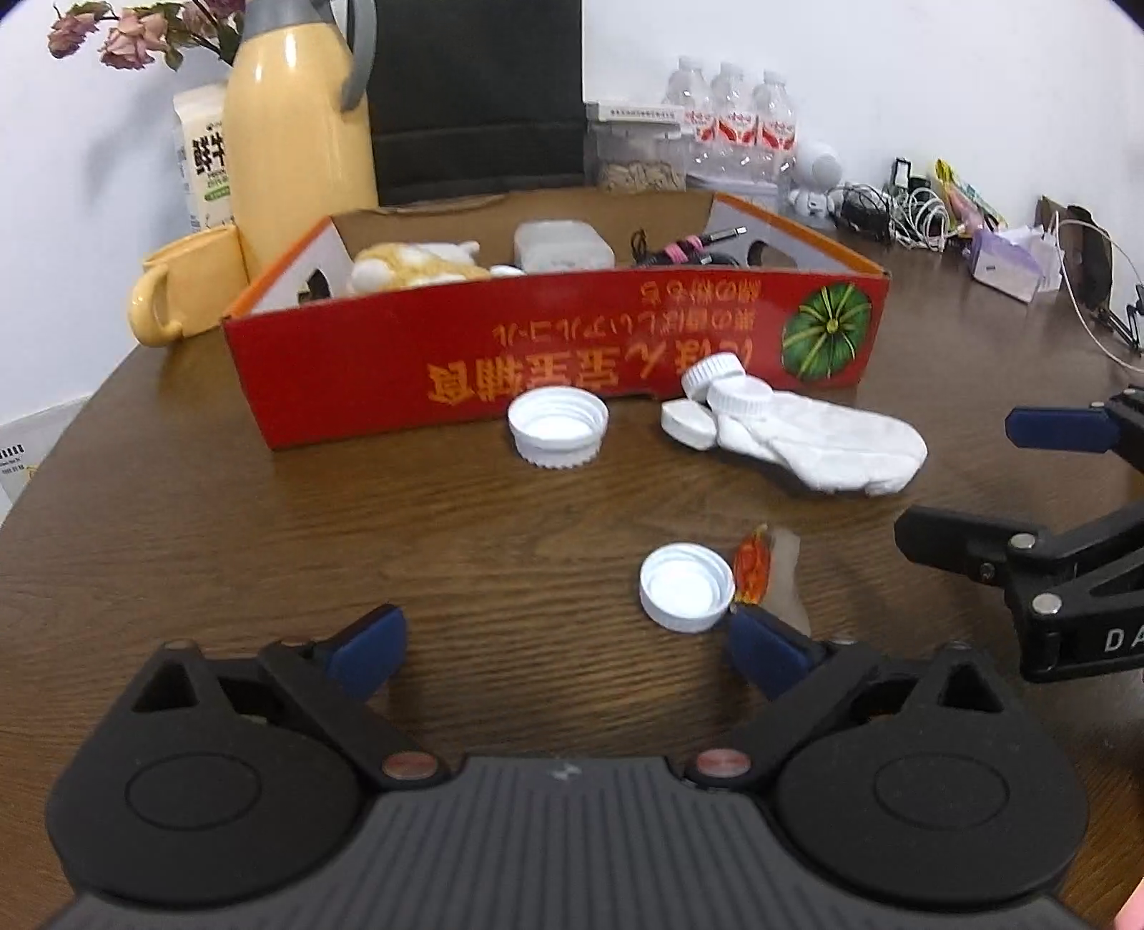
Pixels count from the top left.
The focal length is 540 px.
Question: Cutting the photo along a vertical line between the yellow mug and the small white bottle cap seen at (558, 428), which half, right or left, would the small white bottle cap seen at (558, 428) end up in?
Answer: Right.

Question: A rope from the camera is just long enough to reach the yellow mug. Would it reach the small white bottle cap seen at (558, 428) too?
Answer: Yes.

Question: Viewing this image upside down (turned, not mirrored), which side of the yellow mug is the small white bottle cap seen at (558, 428) on, left or right?
Answer: Left.

Question: If a sonar at the camera pinged, whose echo would come back last, the yellow mug or the small white bottle cap seen at (558, 428)?
Answer: The yellow mug.

